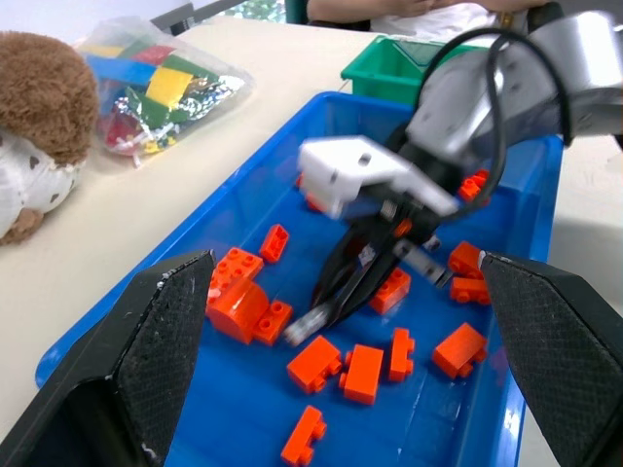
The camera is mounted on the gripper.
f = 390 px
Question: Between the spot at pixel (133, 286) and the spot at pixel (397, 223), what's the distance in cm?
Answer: 17.5

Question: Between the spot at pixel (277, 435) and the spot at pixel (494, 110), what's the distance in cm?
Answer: 21.3

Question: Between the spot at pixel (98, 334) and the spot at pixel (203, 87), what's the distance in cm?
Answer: 48.5

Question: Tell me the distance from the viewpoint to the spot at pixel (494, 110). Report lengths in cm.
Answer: 20.3

